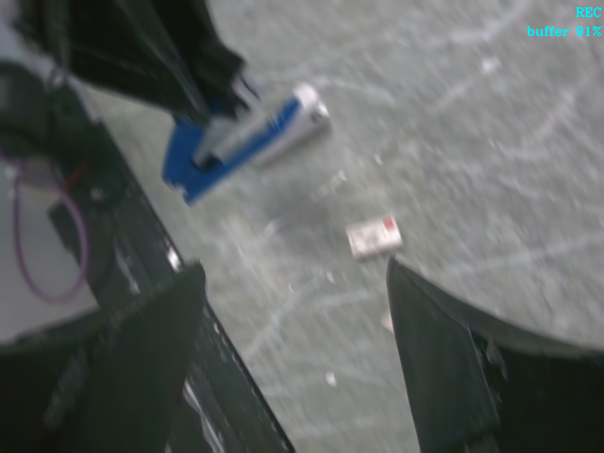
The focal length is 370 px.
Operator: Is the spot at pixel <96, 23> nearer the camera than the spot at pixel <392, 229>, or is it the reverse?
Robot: The spot at pixel <96, 23>.
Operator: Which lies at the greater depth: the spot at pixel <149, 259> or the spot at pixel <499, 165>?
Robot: The spot at pixel <149, 259>.
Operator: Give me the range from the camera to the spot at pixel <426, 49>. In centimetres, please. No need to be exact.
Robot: 43cm.
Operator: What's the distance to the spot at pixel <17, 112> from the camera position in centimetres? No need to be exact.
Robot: 38cm.
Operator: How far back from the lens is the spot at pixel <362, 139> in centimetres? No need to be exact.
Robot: 43cm.
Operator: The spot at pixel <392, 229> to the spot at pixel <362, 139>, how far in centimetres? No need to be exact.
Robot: 11cm.
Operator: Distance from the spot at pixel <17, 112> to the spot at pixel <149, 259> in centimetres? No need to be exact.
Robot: 20cm.
